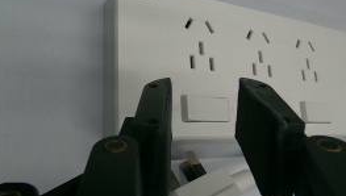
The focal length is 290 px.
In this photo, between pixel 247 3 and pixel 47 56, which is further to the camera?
pixel 247 3

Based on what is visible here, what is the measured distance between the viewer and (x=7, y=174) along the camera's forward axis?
13.6 centimetres

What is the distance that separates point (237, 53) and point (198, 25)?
30 millimetres

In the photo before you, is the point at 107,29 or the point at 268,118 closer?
the point at 268,118

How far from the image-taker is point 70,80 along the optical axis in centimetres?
15.7

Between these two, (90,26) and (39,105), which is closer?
(39,105)

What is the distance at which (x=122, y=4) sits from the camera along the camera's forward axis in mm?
152

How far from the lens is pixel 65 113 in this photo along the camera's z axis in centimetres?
15.2

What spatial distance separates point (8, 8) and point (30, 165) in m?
0.082

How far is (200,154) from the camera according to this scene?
0.573ft

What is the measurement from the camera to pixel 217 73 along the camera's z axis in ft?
0.548

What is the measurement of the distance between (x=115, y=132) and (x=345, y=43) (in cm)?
19.7

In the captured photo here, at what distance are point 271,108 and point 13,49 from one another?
132 mm

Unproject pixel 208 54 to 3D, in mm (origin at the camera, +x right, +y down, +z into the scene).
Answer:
(21, -25, 167)

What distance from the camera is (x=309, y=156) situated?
0.226 ft

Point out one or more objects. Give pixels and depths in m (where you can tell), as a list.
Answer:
- strip (236, 74)
- white plug (203, 190): 0.138 m

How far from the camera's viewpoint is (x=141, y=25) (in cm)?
15.4

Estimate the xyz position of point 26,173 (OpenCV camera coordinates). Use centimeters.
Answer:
(-7.0, 3.6, 13.9)
